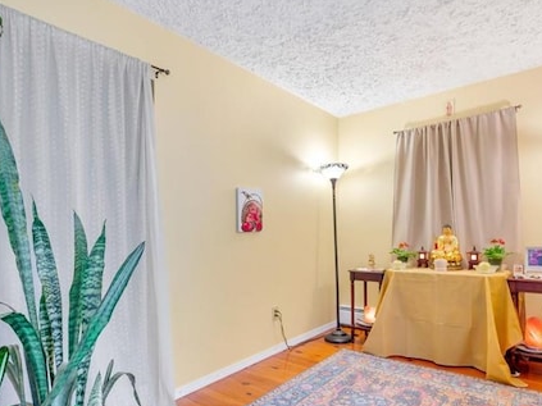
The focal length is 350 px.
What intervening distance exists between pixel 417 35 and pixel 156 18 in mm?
1666

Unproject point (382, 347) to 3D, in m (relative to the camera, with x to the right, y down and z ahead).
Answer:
(0.93, 1.20, 2.80)

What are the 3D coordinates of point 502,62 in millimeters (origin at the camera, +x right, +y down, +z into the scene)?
(1809, -1088, 2732)

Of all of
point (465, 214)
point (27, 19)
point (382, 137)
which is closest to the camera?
point (27, 19)

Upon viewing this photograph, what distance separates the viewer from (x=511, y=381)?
7.22ft

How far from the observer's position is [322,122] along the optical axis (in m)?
3.75

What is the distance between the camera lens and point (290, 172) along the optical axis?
3284mm

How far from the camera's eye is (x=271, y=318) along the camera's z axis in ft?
9.75

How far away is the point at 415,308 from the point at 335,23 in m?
2.18

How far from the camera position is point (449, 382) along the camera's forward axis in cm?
226

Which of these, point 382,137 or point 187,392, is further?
point 382,137

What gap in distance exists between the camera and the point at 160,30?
2.35m

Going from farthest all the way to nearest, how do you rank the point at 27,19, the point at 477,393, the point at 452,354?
the point at 452,354
the point at 477,393
the point at 27,19

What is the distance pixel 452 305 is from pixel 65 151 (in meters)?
2.72

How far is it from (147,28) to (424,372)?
2955mm

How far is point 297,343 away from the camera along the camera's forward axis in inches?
126

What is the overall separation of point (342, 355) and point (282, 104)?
223cm

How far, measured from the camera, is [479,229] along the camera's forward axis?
2906 mm

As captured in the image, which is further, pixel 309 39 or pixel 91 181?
pixel 309 39

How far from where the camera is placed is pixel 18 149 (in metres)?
1.68

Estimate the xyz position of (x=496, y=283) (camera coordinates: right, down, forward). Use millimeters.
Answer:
(1637, 587, 2437)

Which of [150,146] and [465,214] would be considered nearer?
[150,146]

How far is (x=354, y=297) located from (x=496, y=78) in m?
2.32
